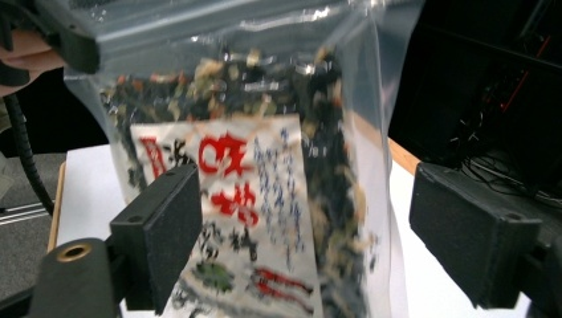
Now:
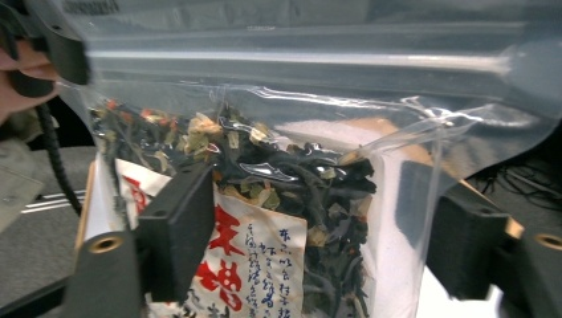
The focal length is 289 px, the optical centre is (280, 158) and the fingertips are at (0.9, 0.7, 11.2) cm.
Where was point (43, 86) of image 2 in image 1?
[20, 76]
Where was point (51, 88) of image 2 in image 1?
[28, 77]
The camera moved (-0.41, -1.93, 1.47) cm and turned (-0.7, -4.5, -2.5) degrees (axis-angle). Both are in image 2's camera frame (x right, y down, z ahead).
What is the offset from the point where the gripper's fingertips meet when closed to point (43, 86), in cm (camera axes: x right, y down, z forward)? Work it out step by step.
In image 1: (20, 76)
Lens distortion: small
With the camera's turn undone = (20, 76) rotated by (0.7, 4.5, 2.5) degrees = (61, 67)
Shift in y = 67 - 86 = -19 px
Pixels from centre = 67 - 158 = -91 px
Depth = (focal length × move down - pixels from centre × move ahead) / shift = (289 × (-1.93) - (-91) × 1.47) / (-19) = (-557.77 - (-133.77)) / (-19) = -424 / (-19) = 22.3 cm
Right of the camera ≈ -18.5 cm
Down from the camera ≈ -5.6 cm
Offset = (right, down, depth) - fingertips = (-18.5, -5.6, 22.3) - (0.9, 0.7, 11.2) = (-19.4, -6.3, 11.1) cm
Between the fingers? no
